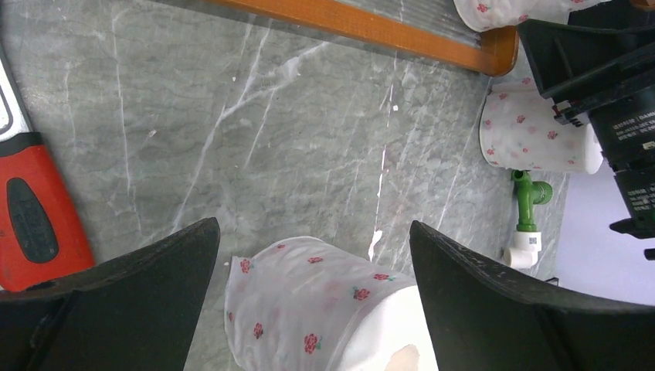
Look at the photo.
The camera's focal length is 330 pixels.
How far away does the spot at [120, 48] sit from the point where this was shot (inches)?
7.0 inches

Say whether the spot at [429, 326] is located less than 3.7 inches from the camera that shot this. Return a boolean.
false

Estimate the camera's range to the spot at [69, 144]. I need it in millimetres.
169 millimetres

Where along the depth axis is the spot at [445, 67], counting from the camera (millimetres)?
366 millimetres

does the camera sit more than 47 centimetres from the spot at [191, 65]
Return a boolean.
false

